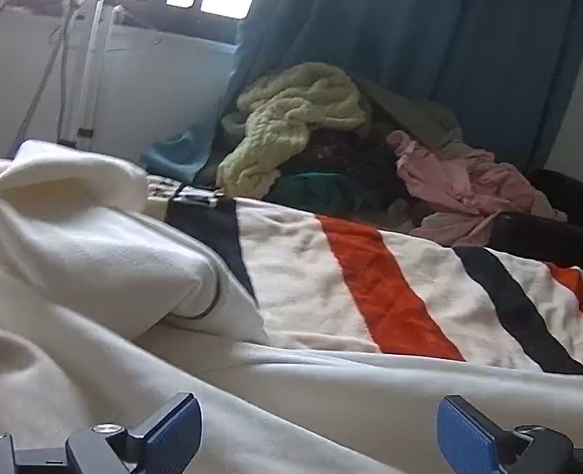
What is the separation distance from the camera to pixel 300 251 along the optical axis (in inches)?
25.56

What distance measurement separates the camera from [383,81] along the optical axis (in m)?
1.812

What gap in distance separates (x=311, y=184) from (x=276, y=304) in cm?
88.0

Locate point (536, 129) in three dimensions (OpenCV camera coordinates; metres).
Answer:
(1.045, -0.478, 2.076)

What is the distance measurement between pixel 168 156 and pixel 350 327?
1.162 metres

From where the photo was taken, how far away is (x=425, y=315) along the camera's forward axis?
0.580 metres

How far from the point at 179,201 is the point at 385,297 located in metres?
0.285

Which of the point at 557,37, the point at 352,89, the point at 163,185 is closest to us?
the point at 163,185

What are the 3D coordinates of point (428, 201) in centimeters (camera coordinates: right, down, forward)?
(38.3, -10.3, 144.8)

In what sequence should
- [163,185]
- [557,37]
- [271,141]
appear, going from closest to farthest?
[163,185], [271,141], [557,37]

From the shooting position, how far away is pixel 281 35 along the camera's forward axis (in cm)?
163.7

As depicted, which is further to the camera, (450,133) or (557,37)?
(557,37)

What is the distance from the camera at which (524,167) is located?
213.6 cm

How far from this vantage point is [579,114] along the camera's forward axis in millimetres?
1981

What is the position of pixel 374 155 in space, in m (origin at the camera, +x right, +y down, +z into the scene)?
(0.236, -0.234, 1.491)

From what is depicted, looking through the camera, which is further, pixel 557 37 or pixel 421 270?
pixel 557 37

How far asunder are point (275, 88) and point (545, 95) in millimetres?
1223

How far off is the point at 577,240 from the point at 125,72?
4.896ft

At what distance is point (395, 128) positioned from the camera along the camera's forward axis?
1.628 metres

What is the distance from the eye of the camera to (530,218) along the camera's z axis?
1.351 m

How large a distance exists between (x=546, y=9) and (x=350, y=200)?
4.334ft

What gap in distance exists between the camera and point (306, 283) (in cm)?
58.0

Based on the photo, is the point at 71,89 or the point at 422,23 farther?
the point at 422,23
